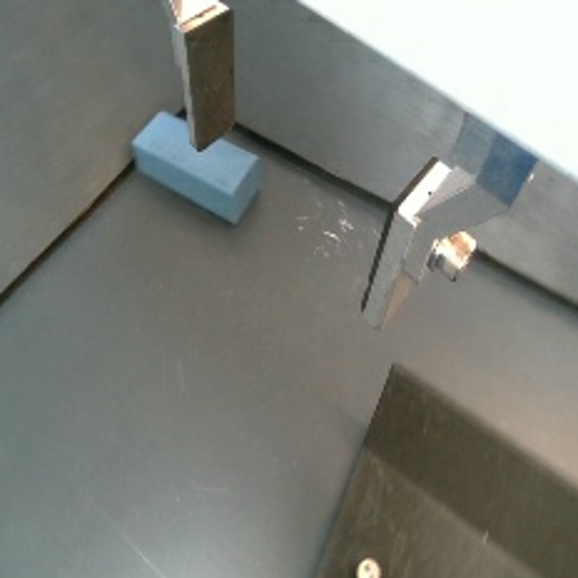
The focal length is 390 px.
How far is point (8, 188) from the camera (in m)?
0.279
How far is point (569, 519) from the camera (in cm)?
18.3
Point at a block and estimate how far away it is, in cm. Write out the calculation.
Pixel: (222, 178)
Edge pixels: (140, 132), (254, 195)
Apparent span = √((254 - 140)² + (195 - 132)²) = 130 px
True span ≈ 10.5 cm
Distance from the camera = focal length × true span / apparent span = 390 × 10.5 / 130 = 31.5 cm
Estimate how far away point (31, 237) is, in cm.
28.7
